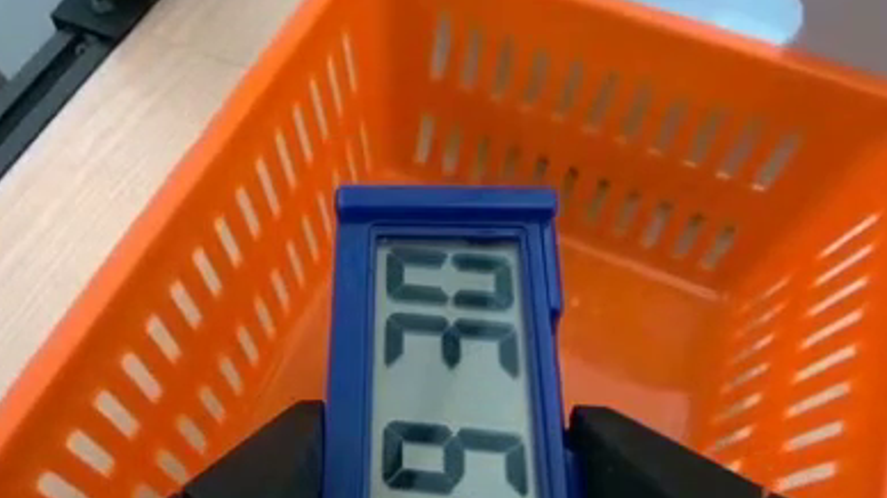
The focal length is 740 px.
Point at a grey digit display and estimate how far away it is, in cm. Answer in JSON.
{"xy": [446, 391], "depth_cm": 9.9}
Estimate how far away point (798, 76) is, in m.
0.12
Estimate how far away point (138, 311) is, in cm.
11.5
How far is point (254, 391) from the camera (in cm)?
15.8
